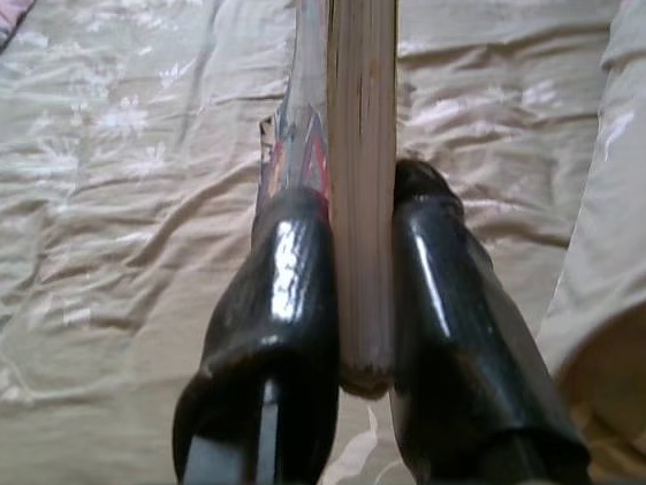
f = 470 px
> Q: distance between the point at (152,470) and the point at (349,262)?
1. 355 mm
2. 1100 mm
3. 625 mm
1
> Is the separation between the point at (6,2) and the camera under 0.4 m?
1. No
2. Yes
1
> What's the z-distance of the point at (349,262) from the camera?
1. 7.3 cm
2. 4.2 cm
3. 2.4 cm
1
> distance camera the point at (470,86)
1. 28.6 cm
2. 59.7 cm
2
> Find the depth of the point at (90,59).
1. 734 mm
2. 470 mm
1
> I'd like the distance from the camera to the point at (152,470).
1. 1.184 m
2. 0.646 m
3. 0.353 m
3
